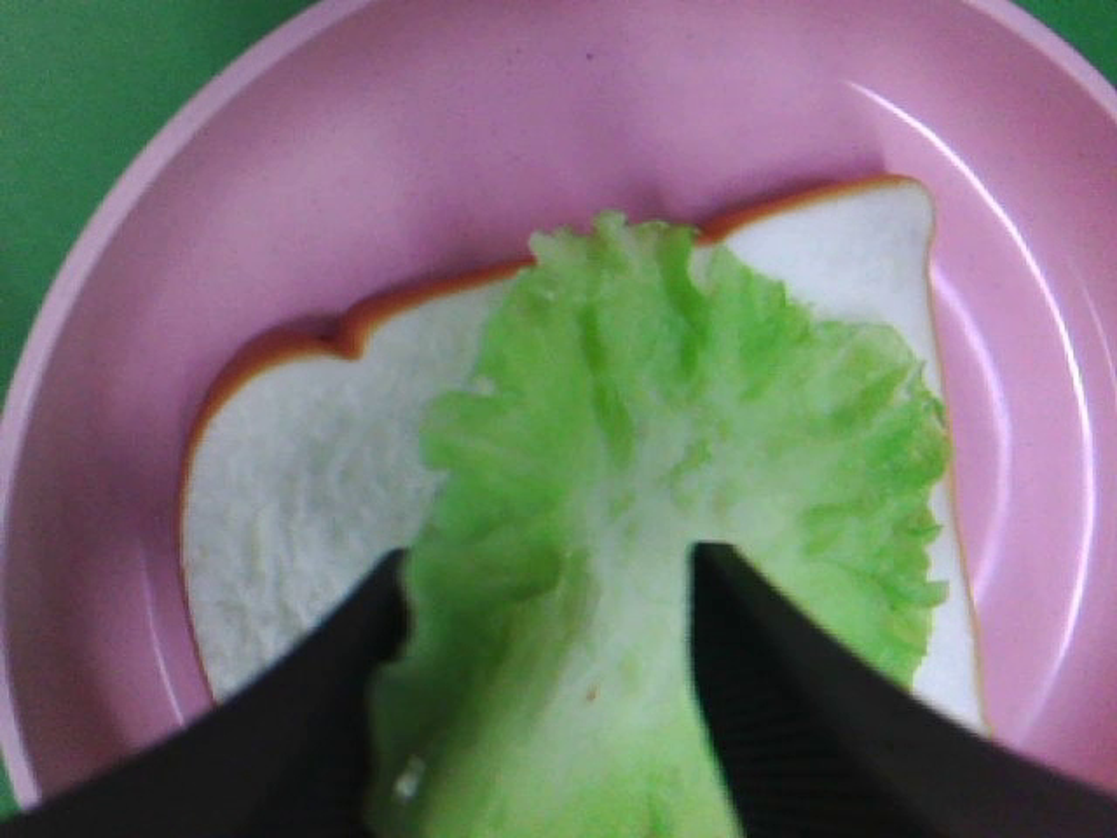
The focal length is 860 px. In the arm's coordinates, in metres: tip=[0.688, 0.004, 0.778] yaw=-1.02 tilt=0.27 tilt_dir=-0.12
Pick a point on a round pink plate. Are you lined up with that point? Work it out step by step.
Round pink plate: pixel (393, 140)
Where the gripper would land: (548, 592)
Offset right in the picture ≈ -0.021 m
Offset up in the picture ≈ 0.066 m
Picture right, in the arm's axes = (cos(yaw), sin(yaw)) = (cos(-1.02), sin(-1.02)) = (0.523, -0.852)
Picture up, in the arm's axes = (-sin(yaw), cos(yaw)) = (0.852, 0.523)
Move = offset right × picture right + offset up × picture up = -0.021 × (0.523, -0.852) + 0.066 × (0.852, 0.523) = (0.045, 0.052) m
Target = tip + move = (0.688, 0.004) + (0.045, 0.052) = (0.733, 0.056) m
Length of the move = √(0.045² + 0.052²) = 0.069 m
Lined up (within 0.02 m)? 0.069 ≥ 0.02, so no
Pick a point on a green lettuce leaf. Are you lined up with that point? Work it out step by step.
Green lettuce leaf: pixel (653, 405)
Where the gripper would land: (548, 592)
Offset right in the picture ≈ 0.019 m
Offset up in the picture ≈ 0.025 m
Picture right, in the arm's axes = (cos(yaw), sin(yaw)) = (cos(-1.02), sin(-1.02)) = (0.523, -0.852)
Picture up, in the arm's axes = (-sin(yaw), cos(yaw)) = (0.852, 0.523)
Move = offset right × picture right + offset up × picture up = 0.019 × (0.523, -0.852) + 0.025 × (0.852, 0.523) = (0.031, -0.003) m
Target = tip + move = (0.688, 0.004) + (0.031, -0.003) = (0.719, 0.001) m
Length of the move = √(0.031² + (-0.003)²) = 0.031 m
Lined up (within 0.02 m)? 0.031 ≥ 0.02, so no
